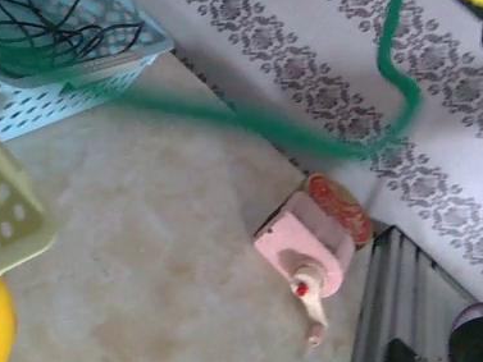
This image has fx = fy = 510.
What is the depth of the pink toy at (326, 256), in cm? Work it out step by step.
Actual span ≈ 7.3 cm
Opposite edges: (287, 279), (353, 241)
Apparent span = √((353 - 287)² + (279 - 241)²) = 76 px
Depth = focal length × actual span / apparent span = 510 × 7.3 / 76 = 49.0 cm
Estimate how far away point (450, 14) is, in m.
0.603
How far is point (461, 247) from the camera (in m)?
0.688
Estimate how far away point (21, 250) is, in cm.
23.5
